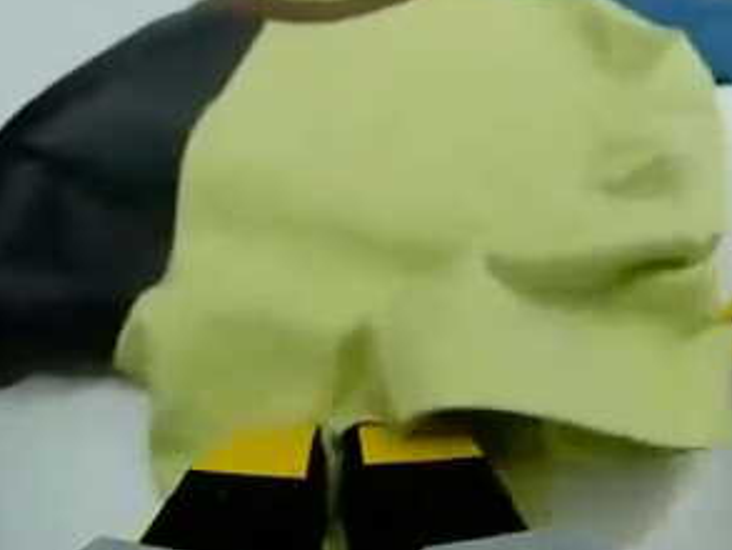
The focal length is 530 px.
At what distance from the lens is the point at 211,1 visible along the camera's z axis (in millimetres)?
246

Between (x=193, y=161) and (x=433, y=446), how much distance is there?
0.138 meters

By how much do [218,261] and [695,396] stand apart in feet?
0.488

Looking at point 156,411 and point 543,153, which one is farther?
point 543,153

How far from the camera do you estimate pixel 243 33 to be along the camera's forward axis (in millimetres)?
233

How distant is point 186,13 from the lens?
9.39 inches

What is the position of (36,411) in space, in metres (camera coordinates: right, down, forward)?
(-0.098, 0.046, 0.136)

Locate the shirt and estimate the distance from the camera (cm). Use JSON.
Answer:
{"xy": [440, 211], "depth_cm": 18.2}

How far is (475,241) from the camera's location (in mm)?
175

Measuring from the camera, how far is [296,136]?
19.6 centimetres

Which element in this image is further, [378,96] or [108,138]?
[378,96]

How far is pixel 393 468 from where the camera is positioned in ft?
0.277

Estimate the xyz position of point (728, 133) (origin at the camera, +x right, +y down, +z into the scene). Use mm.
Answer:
(196, -64, 229)

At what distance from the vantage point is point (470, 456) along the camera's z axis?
0.286 feet

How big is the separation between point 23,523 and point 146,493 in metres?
0.040

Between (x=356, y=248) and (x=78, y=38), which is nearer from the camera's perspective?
(x=356, y=248)

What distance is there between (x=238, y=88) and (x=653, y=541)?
0.753 feet

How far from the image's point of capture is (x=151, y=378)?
13.6cm

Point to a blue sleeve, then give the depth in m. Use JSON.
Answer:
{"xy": [713, 21], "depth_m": 0.293}
